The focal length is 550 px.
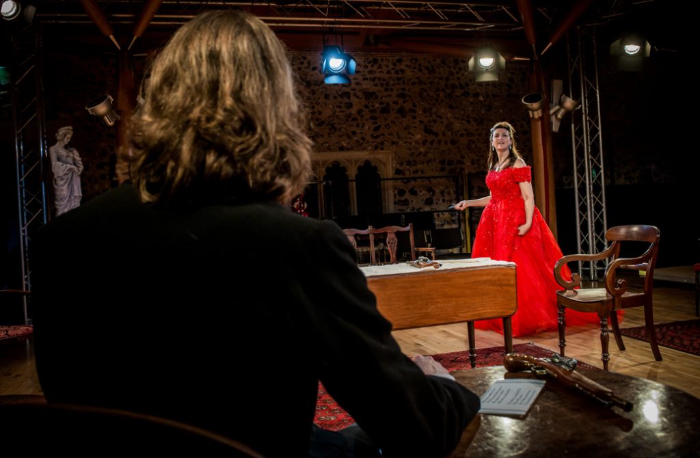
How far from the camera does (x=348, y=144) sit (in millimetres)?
10141

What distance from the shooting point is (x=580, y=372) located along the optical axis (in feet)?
4.65

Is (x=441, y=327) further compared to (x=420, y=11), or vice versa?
(x=420, y=11)

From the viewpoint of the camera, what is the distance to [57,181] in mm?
7336

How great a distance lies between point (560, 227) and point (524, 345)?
6.00m

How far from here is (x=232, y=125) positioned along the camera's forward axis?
0.81m

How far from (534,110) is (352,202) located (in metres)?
3.97

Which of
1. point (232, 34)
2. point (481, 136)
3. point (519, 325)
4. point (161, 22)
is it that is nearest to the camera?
point (232, 34)

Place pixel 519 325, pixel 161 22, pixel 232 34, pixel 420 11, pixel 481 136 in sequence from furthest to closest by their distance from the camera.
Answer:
pixel 481 136 > pixel 420 11 > pixel 161 22 > pixel 519 325 > pixel 232 34

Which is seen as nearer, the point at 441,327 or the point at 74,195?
the point at 441,327

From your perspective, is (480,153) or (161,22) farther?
(480,153)

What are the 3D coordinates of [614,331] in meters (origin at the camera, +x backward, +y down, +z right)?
(-4.05, 0.75, 1.94)

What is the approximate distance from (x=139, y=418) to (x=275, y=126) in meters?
0.47

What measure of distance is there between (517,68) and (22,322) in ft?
30.9

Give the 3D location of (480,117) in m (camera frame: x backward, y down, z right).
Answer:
(-10.70, -2.15, 2.53)

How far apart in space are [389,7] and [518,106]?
390 cm

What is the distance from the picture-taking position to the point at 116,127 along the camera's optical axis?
295 inches

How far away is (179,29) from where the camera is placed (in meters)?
0.93

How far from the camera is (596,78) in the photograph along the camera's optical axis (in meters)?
7.88

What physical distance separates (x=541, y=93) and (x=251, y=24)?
23.0 feet

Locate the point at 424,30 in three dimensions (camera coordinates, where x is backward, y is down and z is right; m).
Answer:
(-8.92, -3.20, 1.21)

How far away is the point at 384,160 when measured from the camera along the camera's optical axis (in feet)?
33.7

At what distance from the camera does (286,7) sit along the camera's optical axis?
25.6 ft
